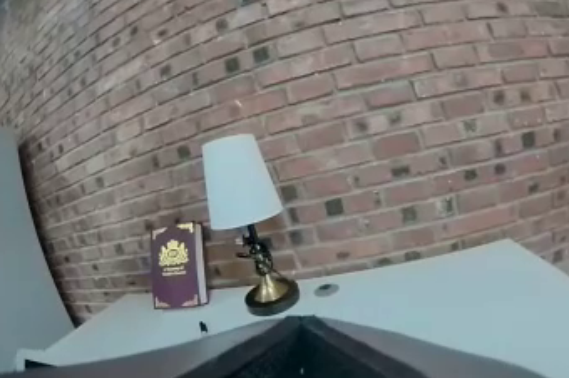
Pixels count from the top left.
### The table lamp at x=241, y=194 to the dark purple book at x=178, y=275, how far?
12.7 in

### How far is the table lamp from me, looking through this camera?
18.7 in

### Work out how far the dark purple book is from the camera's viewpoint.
23.7 in

